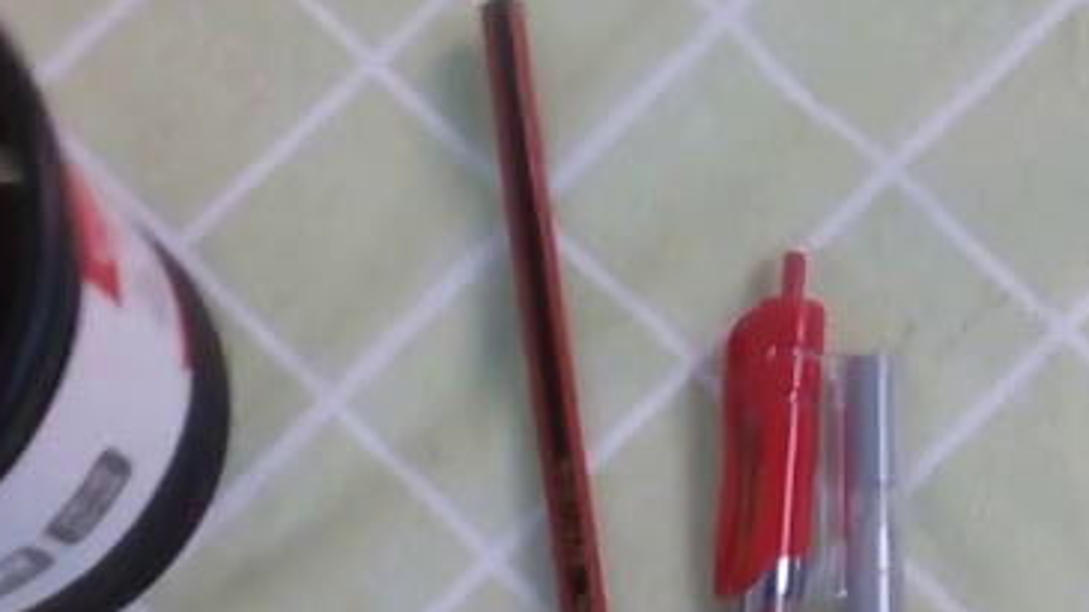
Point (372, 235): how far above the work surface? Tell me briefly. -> Its height is 0.0 cm.
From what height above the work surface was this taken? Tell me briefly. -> The camera is at 29.6 cm.
